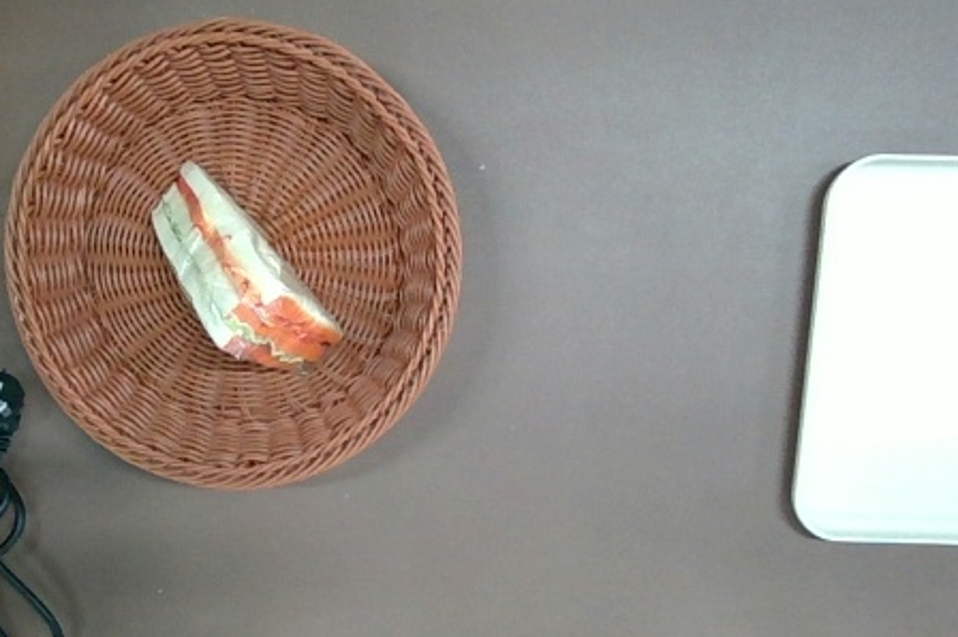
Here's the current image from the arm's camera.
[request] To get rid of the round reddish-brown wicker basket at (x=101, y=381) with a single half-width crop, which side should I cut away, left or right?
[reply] left
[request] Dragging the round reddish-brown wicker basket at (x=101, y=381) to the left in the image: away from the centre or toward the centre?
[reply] away from the centre
